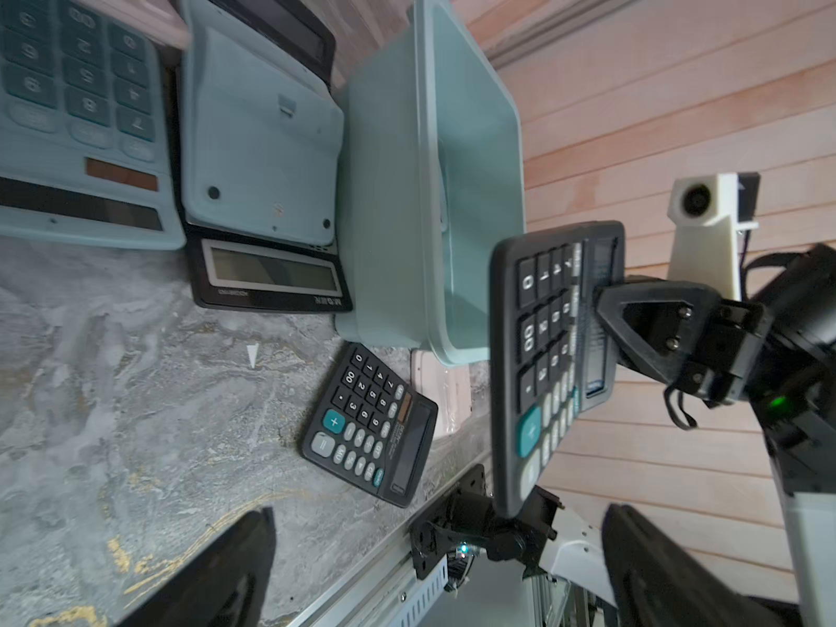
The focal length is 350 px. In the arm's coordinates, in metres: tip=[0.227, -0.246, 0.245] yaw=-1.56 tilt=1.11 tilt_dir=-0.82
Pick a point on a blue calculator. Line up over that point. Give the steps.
Blue calculator: at (58, 171)
Going straight down, the gripper lands at: (137, 445)
Error right in the picture ≈ -0.059 m
Error up in the picture ≈ 0.138 m
Picture right, in the arm's axes = (cos(yaw), sin(yaw)) = (cos(-1.56), sin(-1.56)) = (0.011, -1.000)
Picture up, in the arm's axes = (-sin(yaw), cos(yaw)) = (1.000, 0.011)
Move = error right × picture right + error up × picture up = -0.059 × (0.011, -1.000) + 0.138 × (1.000, 0.011) = (0.137, 0.061) m
Goal = tip + move = (0.227, -0.246) + (0.137, 0.061) = (0.364, -0.185) m
Length of the move = √(0.137² + 0.061²) = 0.150 m
Lined up before the move (within 0.02 m)? 0.150 ≥ 0.02, so no
